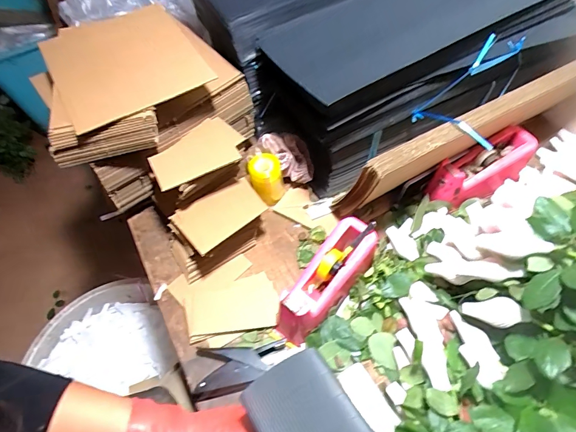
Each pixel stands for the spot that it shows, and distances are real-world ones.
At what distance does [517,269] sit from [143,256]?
0.633m

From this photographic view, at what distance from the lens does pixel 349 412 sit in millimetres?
385

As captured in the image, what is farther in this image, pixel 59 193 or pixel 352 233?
pixel 59 193

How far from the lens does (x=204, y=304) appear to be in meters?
0.668

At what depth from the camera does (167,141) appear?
2.283 ft

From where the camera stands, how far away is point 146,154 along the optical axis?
2.166ft

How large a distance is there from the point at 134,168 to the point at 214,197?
153 mm

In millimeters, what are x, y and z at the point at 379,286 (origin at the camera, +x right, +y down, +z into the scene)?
(150, 116, 612)

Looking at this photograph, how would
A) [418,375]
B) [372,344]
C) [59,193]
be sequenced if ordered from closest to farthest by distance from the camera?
1. [418,375]
2. [372,344]
3. [59,193]

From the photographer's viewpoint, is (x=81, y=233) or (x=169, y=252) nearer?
(x=169, y=252)

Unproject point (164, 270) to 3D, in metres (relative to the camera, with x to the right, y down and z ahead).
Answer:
(-0.233, 0.102, 0.704)

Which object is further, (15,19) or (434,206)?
(15,19)

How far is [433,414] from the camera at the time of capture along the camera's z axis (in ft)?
1.574

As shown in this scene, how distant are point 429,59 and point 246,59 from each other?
1.097ft

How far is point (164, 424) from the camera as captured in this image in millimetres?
440

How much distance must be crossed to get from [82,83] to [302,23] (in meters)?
0.536

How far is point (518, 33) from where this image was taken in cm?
65.6

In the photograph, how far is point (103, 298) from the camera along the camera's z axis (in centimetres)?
122.1

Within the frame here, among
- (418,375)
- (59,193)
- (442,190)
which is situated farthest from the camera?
(59,193)

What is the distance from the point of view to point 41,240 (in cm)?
189.4

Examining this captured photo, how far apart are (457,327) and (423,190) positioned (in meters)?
0.265

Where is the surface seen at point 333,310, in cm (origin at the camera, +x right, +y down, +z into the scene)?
(7.5, 15.4, 60.9)

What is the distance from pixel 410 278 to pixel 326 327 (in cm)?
16.0
